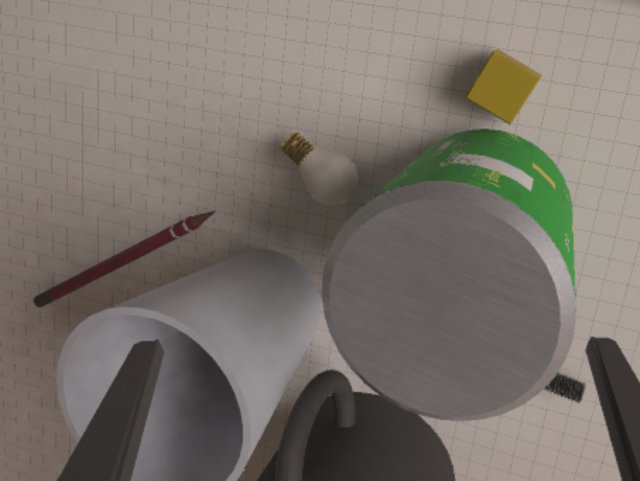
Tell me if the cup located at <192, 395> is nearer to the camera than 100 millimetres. nope
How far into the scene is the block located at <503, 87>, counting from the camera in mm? The picture puts the block located at <503, 87> at a depth of 239 millimetres.
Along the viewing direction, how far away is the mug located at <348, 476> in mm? The mug located at <348, 476> has a depth from the camera of 270 millimetres.
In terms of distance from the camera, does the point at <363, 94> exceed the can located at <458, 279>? yep
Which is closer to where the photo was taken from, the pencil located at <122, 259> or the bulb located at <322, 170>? Comparing the pencil located at <122, 259> and the bulb located at <322, 170>, the smaller distance from the camera belongs to the bulb.
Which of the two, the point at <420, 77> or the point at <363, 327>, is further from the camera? For the point at <420, 77> versus the point at <363, 327>, the deeper object is the point at <420, 77>.
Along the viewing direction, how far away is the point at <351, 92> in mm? The point at <351, 92> lies at roughly 283 millimetres from the camera.
